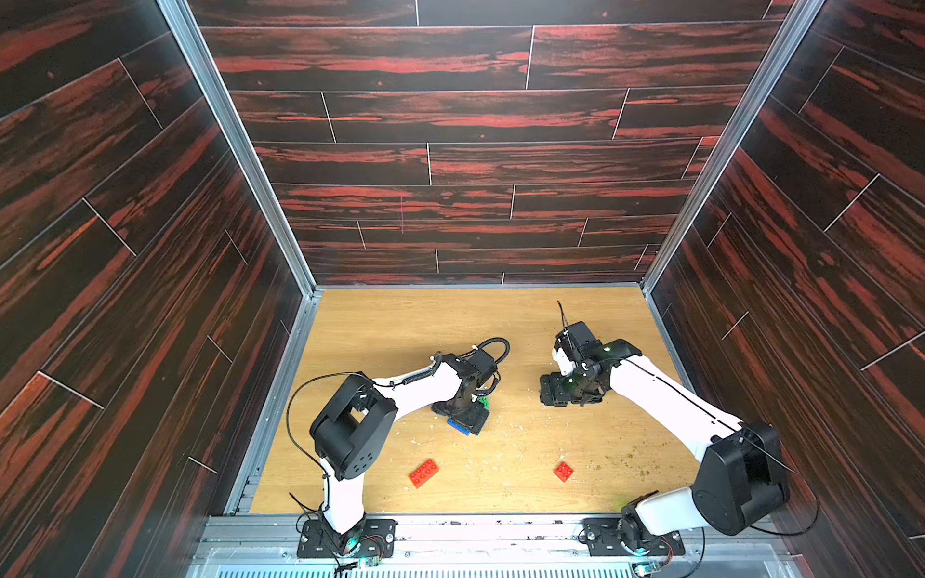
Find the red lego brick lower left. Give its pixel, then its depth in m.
(426, 472), 0.829 m
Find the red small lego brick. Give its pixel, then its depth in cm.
(564, 472), 82.6 cm
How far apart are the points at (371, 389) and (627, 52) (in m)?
0.833
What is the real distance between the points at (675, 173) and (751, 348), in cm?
48.5
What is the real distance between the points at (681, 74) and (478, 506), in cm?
104.5
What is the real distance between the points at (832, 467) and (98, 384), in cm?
124.3
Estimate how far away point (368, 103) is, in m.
0.801
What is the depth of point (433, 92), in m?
0.782
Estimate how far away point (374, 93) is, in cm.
78.6
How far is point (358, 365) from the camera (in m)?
1.031
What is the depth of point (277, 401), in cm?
98.9
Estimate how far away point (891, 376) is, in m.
0.552
